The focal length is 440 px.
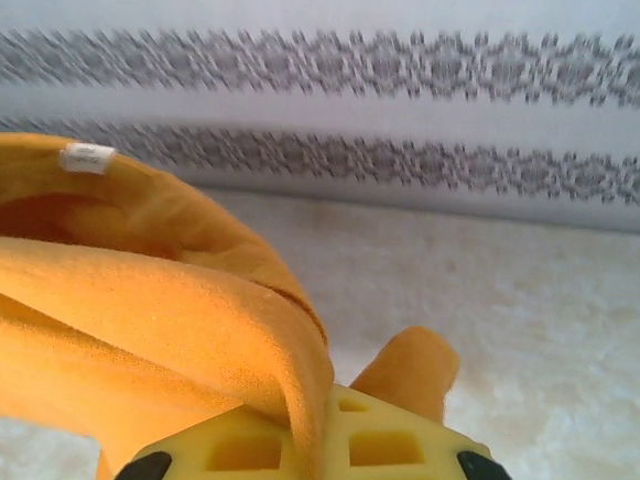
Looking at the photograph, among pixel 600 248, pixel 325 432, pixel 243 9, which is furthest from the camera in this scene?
pixel 600 248

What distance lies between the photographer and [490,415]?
1.391ft

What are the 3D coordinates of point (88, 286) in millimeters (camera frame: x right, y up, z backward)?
(-46, -9, -84)

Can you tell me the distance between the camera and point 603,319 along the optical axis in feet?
1.547

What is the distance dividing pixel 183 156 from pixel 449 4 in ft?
1.325

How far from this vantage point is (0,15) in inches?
19.63

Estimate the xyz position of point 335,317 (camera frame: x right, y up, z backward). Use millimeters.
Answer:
(18, -90, -505)

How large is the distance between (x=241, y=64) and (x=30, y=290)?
0.450 metres

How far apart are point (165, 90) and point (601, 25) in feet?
1.526

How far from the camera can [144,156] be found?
25.36 inches

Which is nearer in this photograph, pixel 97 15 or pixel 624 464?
pixel 624 464

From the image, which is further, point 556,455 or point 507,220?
point 507,220

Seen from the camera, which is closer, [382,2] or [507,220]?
[382,2]

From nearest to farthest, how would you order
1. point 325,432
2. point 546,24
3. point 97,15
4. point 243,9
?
point 325,432
point 546,24
point 243,9
point 97,15

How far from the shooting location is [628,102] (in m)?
0.424

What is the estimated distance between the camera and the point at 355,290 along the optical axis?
20.65 inches

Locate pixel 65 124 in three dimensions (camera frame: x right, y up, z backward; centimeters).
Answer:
(-37.5, 17.0, -62.5)

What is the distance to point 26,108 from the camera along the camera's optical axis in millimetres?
615

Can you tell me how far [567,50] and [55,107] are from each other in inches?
24.98

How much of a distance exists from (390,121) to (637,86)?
0.772 ft

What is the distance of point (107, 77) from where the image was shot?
540mm

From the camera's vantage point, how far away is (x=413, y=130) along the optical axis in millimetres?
505

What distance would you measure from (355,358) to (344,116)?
277mm
